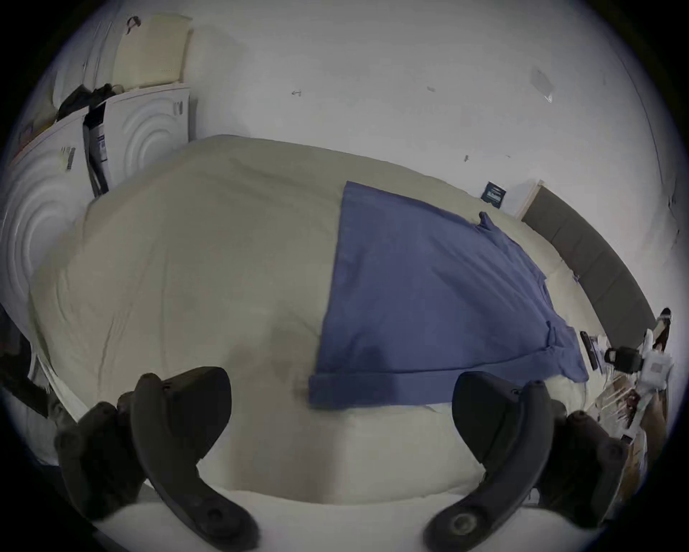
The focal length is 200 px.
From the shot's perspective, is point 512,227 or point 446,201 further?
point 512,227

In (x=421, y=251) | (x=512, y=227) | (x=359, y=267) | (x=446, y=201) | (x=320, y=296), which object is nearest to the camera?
(x=320, y=296)

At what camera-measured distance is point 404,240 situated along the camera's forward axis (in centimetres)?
36.0

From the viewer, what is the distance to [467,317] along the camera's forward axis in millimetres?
272

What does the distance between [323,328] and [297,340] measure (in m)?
0.03

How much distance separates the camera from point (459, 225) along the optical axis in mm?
468

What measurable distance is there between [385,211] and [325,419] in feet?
1.29

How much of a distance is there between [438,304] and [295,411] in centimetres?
23.3

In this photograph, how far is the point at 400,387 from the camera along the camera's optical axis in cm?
18.5

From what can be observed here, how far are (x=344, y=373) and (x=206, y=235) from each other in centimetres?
27.7

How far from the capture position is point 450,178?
39.15 inches

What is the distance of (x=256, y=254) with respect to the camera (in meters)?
0.26

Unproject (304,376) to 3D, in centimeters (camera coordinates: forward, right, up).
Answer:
(17.7, -3.9, -9.4)

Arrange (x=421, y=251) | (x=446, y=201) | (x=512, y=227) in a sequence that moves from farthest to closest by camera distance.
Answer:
(x=512, y=227), (x=446, y=201), (x=421, y=251)

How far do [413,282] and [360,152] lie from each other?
0.92 m

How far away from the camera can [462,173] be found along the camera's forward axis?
0.96 meters

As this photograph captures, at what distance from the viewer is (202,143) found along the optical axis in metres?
0.64

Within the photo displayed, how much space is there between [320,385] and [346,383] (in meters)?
0.03

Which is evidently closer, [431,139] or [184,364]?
[184,364]

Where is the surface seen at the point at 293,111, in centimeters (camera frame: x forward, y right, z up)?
(79.2, -26.0, 83.7)

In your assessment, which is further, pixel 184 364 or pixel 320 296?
pixel 320 296

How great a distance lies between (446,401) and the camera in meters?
0.18

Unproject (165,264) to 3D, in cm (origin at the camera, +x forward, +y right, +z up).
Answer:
(21.2, -24.9, 1.7)
